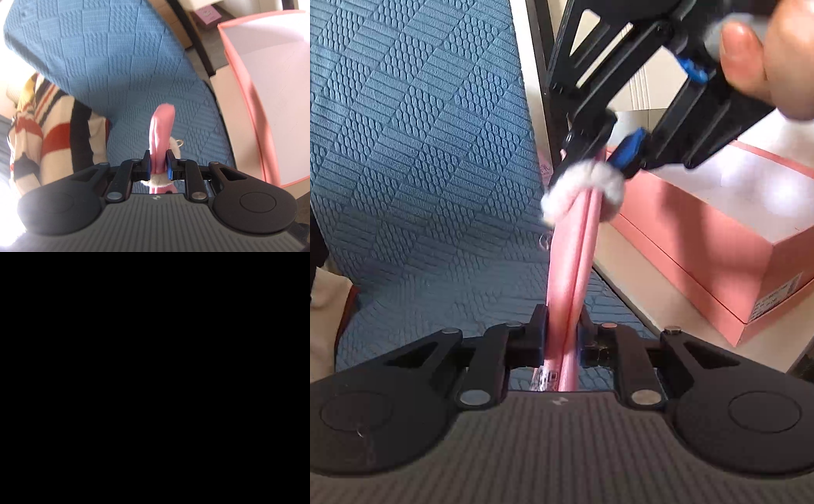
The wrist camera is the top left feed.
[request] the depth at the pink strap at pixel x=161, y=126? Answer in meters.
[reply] approximately 0.124 meters
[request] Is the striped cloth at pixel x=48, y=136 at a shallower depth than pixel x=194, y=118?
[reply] no
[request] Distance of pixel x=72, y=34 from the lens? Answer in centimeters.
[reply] approximately 23.4 centimeters
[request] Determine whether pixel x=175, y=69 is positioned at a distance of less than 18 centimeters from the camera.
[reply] no
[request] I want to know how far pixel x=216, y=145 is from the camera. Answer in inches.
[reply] approximately 10.6 inches
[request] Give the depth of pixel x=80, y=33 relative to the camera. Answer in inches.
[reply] approximately 9.3 inches
